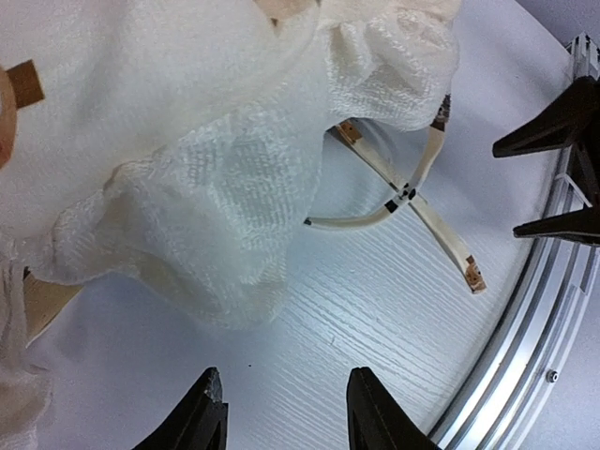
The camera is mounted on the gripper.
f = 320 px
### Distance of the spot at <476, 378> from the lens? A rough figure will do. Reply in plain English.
I'd say 191 mm.

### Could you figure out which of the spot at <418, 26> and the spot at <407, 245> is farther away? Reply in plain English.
The spot at <407, 245>, by depth.

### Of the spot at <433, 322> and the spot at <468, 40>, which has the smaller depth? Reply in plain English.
That would be the spot at <433, 322>.

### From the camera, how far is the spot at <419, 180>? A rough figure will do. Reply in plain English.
191 mm, roughly.

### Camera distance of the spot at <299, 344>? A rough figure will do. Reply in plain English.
Looks like 190 mm.

